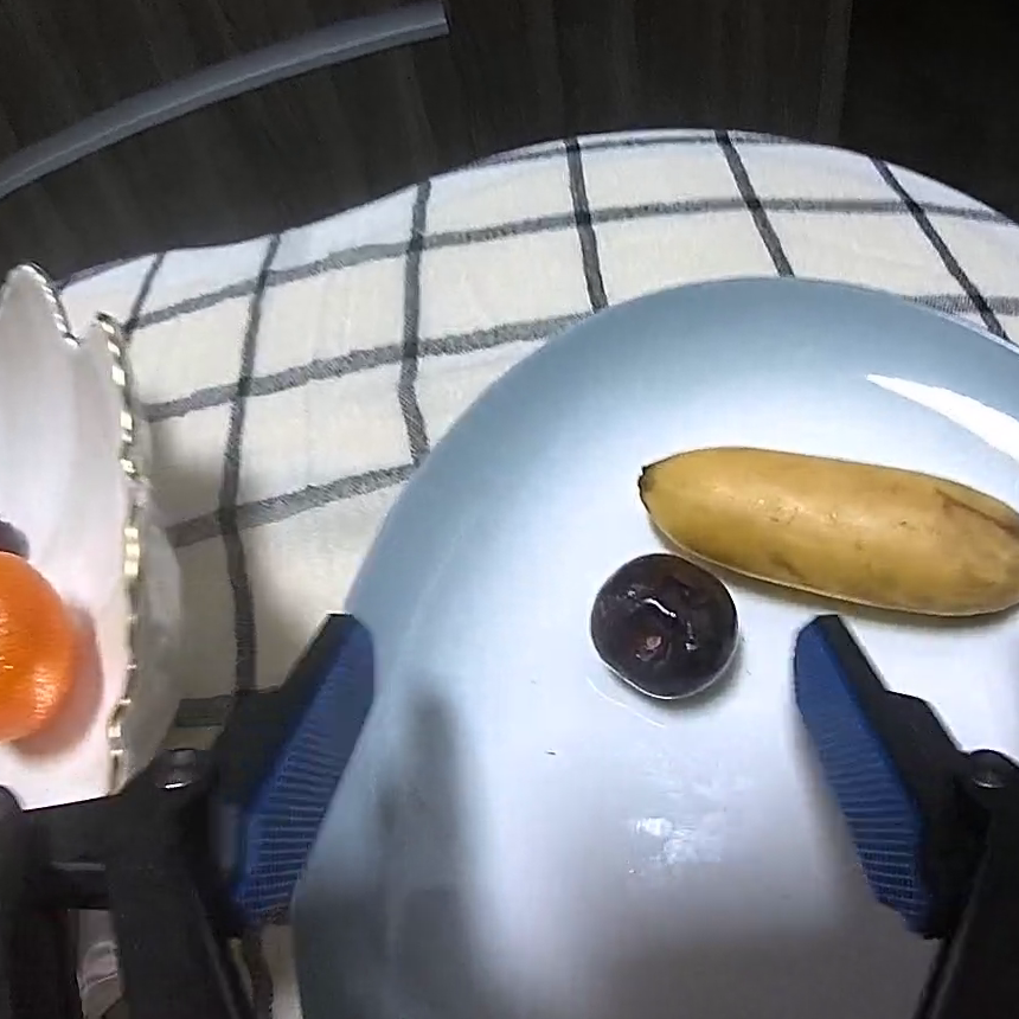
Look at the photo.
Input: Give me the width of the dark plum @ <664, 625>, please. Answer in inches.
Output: approx. 1.2 inches
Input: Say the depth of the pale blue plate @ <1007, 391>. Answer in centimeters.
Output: approx. 16.8 centimeters
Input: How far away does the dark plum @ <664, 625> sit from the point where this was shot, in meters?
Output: approx. 0.136 meters
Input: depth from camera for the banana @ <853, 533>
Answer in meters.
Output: approx. 0.140 meters
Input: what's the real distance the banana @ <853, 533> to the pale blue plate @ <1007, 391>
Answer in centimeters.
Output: approx. 7.1 centimeters
